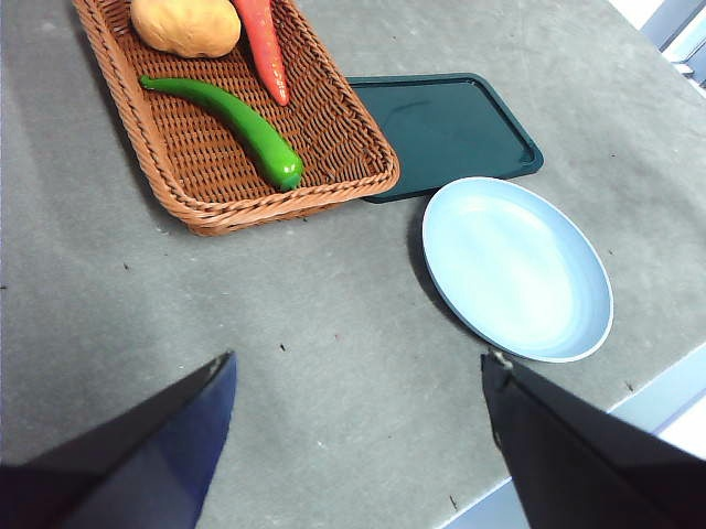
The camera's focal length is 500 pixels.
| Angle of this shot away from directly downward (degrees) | 38° |
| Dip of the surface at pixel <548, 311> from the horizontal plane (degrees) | 1° |
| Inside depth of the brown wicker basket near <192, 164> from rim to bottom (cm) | 5.5 cm |
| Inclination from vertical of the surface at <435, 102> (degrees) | 90° |
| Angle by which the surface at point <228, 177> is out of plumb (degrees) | 87° |
